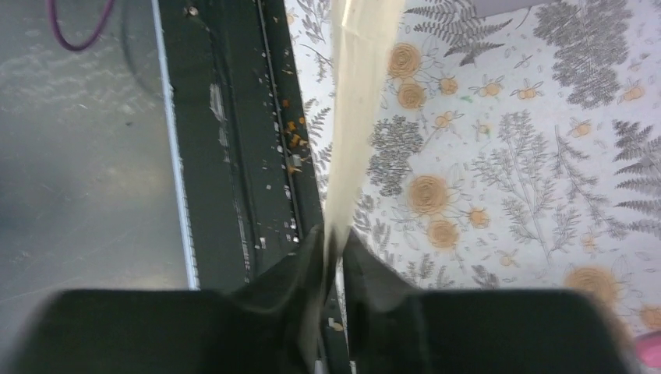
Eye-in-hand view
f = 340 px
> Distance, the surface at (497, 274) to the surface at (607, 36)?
26.1 cm
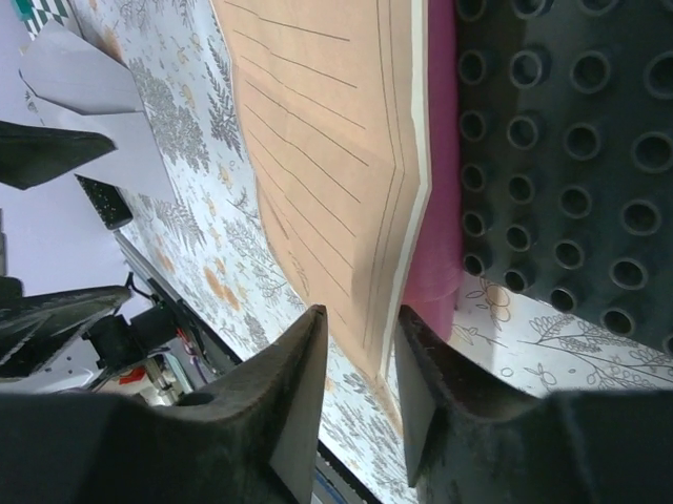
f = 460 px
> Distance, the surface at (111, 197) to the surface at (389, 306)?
64.7 cm
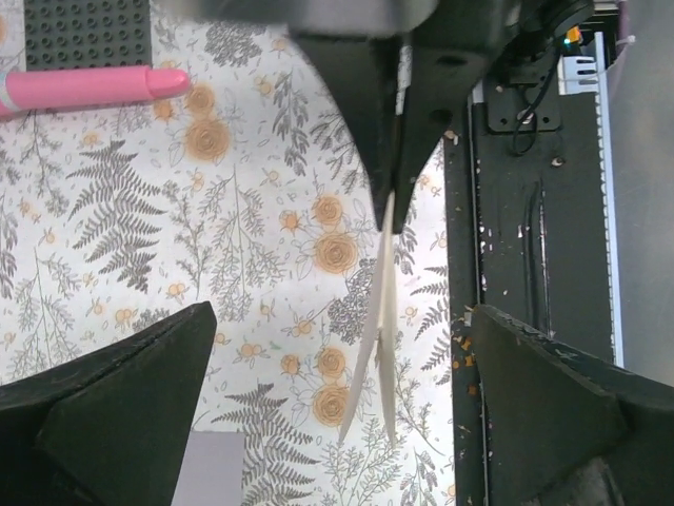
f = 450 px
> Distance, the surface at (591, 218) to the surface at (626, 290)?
7.5 cm
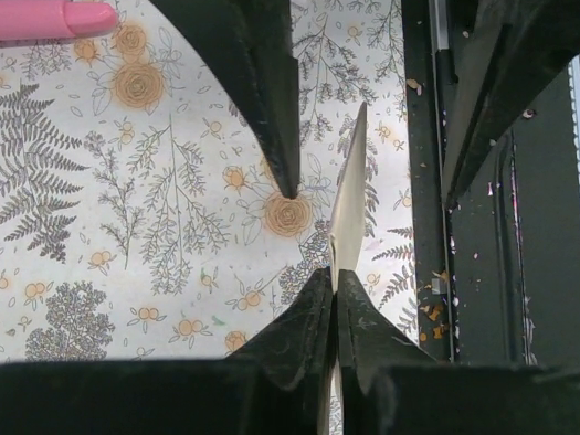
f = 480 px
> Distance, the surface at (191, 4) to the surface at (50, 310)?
37.8 cm
